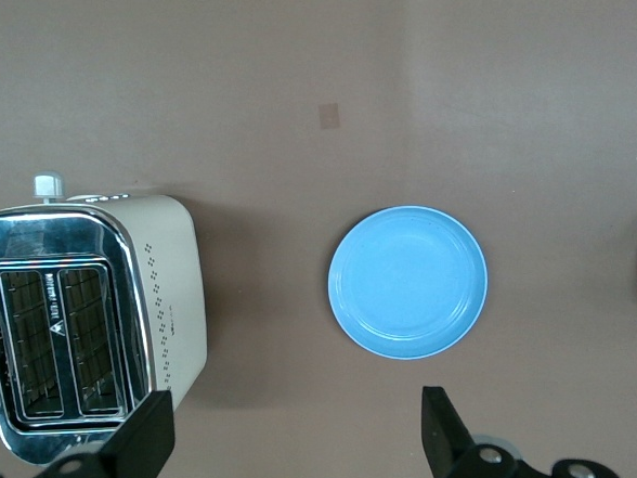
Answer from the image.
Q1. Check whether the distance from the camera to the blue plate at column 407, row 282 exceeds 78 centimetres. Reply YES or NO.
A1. NO.

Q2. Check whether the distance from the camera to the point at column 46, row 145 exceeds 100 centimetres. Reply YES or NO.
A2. NO.

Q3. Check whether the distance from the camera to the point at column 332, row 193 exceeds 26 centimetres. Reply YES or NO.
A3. YES.

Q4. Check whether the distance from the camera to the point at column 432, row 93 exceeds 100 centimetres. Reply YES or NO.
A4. NO.

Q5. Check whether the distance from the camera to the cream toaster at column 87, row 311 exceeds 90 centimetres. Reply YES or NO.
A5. NO.

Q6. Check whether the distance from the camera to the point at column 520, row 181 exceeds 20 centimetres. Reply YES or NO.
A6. YES.

